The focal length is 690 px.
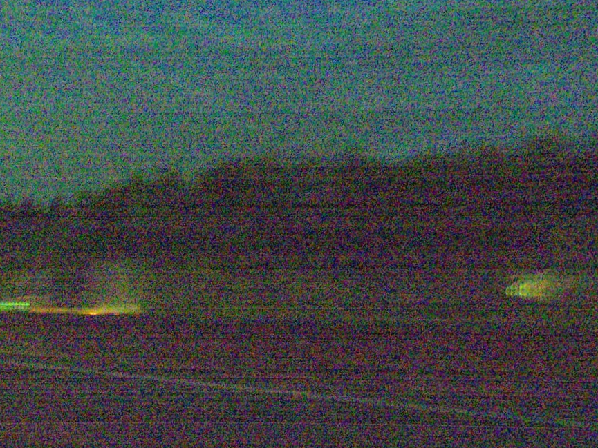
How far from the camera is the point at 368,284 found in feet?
124

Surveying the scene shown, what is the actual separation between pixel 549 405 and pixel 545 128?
30722mm

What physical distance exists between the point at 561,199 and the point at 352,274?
420 inches

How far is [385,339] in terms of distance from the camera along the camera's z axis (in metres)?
10.2

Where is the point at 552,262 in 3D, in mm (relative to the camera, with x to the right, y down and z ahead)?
(11511, 1847, 34566)

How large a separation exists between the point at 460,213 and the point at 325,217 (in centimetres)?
790

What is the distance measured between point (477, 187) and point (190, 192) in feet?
76.1

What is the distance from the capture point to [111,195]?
55.8 metres

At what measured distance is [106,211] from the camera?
54.5 metres

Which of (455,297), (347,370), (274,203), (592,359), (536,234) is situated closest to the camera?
(592,359)

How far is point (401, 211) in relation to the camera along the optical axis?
127ft

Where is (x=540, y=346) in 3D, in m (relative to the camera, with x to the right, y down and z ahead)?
(2.94, 1.50, 9.17)

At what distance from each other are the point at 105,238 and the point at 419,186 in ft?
85.7

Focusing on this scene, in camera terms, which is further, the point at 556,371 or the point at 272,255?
the point at 272,255

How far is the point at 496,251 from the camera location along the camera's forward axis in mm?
36640

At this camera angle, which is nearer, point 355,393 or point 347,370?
point 355,393

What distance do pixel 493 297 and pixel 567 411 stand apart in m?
25.5

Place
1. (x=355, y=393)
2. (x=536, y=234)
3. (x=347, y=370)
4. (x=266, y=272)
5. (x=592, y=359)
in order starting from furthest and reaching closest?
(x=266, y=272), (x=536, y=234), (x=347, y=370), (x=355, y=393), (x=592, y=359)

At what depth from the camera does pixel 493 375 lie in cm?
934

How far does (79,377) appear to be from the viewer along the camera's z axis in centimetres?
1080

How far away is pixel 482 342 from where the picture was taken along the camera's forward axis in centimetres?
955

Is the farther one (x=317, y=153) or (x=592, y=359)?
(x=317, y=153)

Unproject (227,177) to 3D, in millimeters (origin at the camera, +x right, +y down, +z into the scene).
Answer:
(-5051, -3127, 48122)
